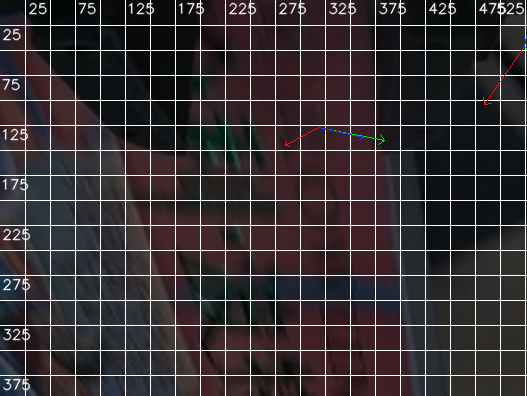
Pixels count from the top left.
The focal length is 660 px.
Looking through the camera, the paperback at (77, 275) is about 0.160 m away.
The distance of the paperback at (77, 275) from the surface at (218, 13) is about 0.087 m.
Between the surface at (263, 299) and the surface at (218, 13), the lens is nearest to the surface at (218, 13).
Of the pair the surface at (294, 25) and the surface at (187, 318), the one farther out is the surface at (187, 318).
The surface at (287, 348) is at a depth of 0.147 m.
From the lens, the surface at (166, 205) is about 0.138 m away.
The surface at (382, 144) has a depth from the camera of 0.093 m.
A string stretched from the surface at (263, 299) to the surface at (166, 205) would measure 0.029 m.
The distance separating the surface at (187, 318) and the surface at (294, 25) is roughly 0.082 m.
